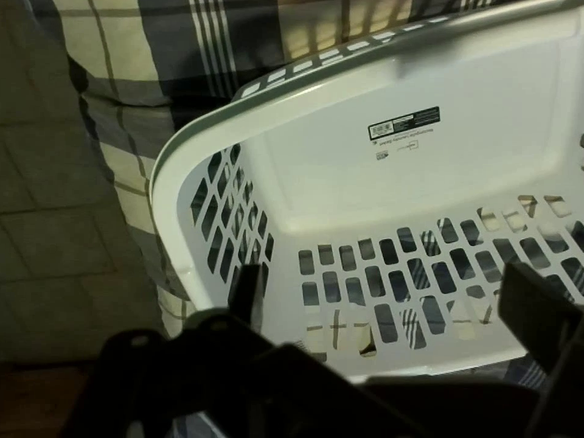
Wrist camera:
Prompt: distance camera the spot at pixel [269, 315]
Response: Approximately 630 millimetres

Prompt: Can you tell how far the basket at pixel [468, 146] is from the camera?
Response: Approximately 662 millimetres

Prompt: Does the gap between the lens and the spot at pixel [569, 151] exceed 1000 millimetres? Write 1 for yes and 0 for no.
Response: 0

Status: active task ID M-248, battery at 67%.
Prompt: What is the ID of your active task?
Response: The active task ID is M-248.

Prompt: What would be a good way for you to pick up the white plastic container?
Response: Grip it firmly by the rim.

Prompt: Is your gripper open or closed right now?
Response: My gripper is open, with its two dark fingers spread well apart.

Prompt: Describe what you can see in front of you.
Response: An empty white plastic basket with slotted sides is resting on plaid fabric in dark, grey and cream tones. There is a label stuck on the inside of the basket, and a tiled floor is visible off to the left. My dark gripper takes up much of the bottom of the view.

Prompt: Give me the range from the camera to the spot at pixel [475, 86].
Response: Approximately 600 millimetres

